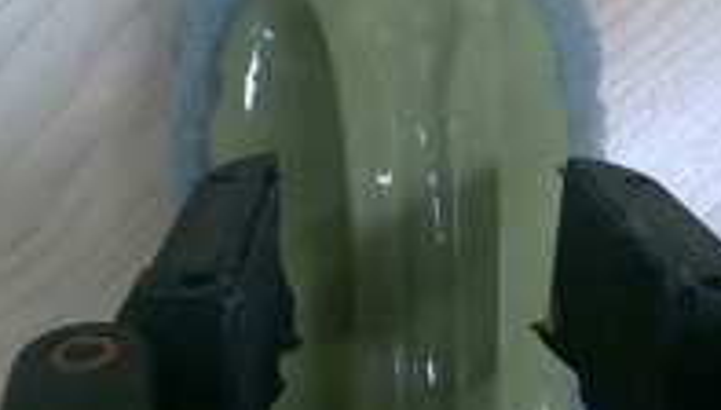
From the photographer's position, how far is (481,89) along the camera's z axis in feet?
0.40

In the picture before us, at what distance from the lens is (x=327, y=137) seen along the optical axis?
0.12 m

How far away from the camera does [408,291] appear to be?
0.12 metres

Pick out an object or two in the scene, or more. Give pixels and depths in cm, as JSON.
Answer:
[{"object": "green scrubber", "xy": [389, 254], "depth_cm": 12.1}]

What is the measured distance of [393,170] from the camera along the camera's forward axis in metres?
0.12

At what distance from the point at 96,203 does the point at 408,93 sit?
7.5cm

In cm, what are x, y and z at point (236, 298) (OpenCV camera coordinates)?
(-1.2, 0.9, 7.7)

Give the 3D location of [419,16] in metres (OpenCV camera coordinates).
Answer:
(0.009, -0.029, 0.120)

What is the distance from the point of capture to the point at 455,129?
0.397 feet

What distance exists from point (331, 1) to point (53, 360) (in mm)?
70

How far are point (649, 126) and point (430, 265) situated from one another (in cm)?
7.4

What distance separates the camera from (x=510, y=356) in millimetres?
126

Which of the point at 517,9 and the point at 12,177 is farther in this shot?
the point at 12,177

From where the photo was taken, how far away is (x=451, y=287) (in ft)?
0.40

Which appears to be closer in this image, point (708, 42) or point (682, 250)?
point (682, 250)

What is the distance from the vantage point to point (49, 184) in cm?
16.0

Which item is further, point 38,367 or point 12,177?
point 12,177

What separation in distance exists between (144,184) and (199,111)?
27 millimetres
